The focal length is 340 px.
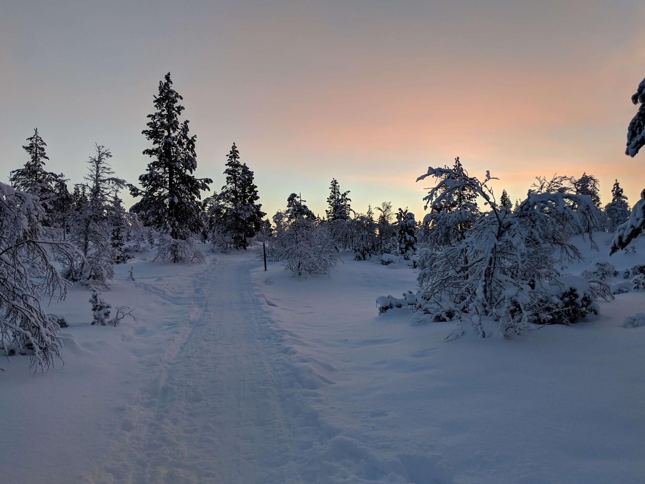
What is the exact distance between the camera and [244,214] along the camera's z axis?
37.7 metres

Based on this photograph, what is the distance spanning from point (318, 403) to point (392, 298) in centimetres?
648

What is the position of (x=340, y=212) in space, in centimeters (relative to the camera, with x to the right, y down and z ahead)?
(260, -419, 4799)

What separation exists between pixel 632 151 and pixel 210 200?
36.8 meters

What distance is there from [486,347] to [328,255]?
15.5m

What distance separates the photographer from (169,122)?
85.7 ft

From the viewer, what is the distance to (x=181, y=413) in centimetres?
506

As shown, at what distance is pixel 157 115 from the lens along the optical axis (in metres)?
26.0

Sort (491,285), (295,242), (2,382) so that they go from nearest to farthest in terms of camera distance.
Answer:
1. (2,382)
2. (491,285)
3. (295,242)

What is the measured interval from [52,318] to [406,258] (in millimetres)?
29796

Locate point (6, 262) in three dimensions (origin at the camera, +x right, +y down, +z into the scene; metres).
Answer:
(-4.96, 0.32, 5.41)

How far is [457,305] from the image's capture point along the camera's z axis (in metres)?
7.95

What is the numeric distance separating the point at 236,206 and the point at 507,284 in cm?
3435

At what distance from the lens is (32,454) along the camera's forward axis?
3868 mm

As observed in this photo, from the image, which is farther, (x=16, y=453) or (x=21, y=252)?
(x=21, y=252)

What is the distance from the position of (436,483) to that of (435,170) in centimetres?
530

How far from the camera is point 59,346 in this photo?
617 cm

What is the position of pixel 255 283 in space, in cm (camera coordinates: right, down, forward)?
(-349, 219, 1770)

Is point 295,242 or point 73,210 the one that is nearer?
point 73,210

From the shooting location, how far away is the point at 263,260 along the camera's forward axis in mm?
28212

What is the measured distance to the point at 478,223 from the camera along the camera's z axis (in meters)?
6.89

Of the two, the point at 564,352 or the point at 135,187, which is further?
the point at 135,187

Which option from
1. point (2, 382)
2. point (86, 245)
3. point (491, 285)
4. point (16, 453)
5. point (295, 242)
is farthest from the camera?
point (295, 242)
